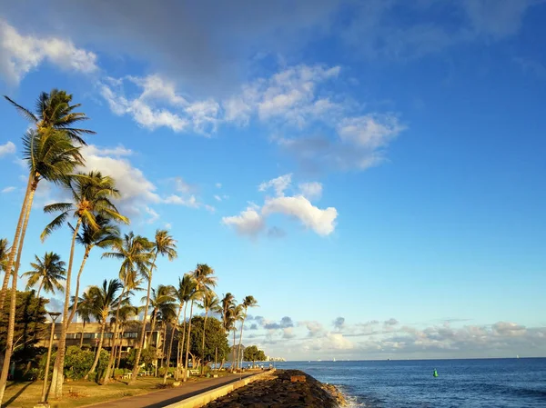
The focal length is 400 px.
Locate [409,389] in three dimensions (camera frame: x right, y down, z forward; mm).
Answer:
(24848, 33680, 73062)

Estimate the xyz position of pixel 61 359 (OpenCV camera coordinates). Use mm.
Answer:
(-13561, 9974, 25812)

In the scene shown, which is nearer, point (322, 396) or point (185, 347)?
point (322, 396)

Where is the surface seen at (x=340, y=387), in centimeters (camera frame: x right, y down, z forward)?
(1267, 3435, 7525)

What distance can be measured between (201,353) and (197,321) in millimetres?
5817

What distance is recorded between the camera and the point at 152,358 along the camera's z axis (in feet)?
175

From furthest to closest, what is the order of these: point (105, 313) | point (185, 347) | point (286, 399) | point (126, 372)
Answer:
point (185, 347)
point (126, 372)
point (105, 313)
point (286, 399)

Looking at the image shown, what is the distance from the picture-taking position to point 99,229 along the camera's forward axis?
27594 millimetres

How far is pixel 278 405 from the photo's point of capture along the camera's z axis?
92.5 feet

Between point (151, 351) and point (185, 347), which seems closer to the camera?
point (151, 351)

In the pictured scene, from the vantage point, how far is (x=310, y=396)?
35.2 metres

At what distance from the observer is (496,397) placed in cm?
5641

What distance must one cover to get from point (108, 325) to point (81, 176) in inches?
2233

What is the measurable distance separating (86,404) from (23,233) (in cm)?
1013

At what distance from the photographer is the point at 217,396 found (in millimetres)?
28766

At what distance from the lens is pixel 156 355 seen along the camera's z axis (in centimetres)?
5656

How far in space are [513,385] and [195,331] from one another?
60790 millimetres

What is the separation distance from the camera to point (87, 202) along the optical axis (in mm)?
25625

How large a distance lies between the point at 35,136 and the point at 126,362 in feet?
153

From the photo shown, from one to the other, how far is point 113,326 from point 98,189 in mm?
50076

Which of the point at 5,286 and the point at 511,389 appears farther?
the point at 511,389

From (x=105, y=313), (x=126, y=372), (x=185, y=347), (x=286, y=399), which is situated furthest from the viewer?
(x=185, y=347)

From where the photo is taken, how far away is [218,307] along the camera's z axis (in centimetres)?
7206
